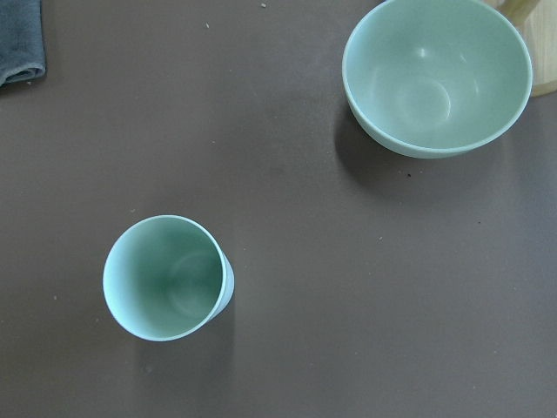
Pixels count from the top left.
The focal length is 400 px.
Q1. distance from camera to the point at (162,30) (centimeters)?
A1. Roughly 38.8 centimeters

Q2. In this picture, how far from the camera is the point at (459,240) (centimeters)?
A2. Roughly 31.7 centimeters

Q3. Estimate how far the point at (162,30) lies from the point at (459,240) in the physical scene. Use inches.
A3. Roughly 13.0 inches

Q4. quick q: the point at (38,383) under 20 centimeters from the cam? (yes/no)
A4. No

